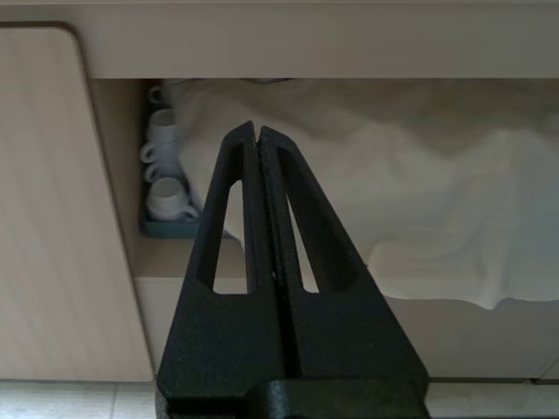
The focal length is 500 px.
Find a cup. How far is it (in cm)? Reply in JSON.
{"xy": [170, 208], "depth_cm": 84.5}
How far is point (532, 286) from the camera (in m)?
0.81
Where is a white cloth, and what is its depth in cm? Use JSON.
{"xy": [465, 166], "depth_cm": 75.6}
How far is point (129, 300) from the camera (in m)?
0.83
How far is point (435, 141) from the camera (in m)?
0.76
